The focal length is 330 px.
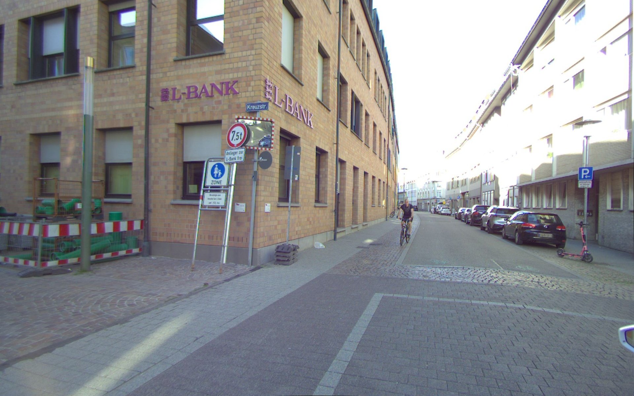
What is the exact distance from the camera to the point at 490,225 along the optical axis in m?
18.8

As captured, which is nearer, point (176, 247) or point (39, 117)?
point (176, 247)

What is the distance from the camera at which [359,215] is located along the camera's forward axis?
778 inches

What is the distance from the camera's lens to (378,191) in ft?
90.3

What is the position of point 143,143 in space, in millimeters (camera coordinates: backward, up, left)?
(-8765, 1473, 4747)

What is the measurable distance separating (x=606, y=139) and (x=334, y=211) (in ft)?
37.0

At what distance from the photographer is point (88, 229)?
753 cm

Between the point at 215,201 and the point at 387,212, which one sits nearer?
the point at 215,201

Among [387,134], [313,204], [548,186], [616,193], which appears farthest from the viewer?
[387,134]

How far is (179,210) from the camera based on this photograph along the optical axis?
8.68 metres

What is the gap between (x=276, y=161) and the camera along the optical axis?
889cm

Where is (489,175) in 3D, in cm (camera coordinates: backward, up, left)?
(-3542, 257, -1858)

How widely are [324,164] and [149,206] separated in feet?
22.0

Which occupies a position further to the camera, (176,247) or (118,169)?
(118,169)

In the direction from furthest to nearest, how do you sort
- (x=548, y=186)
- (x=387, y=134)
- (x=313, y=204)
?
(x=387, y=134)
(x=548, y=186)
(x=313, y=204)

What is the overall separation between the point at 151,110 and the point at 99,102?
6.48 ft

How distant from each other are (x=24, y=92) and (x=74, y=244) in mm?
6794

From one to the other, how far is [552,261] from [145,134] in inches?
476

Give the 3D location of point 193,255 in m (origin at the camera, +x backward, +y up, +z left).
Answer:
(-8.23, -1.35, 3.19)

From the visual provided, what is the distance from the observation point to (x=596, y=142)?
44.3 ft

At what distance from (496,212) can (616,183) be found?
20.3ft

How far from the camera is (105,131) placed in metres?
9.99

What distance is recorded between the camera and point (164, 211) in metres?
8.83
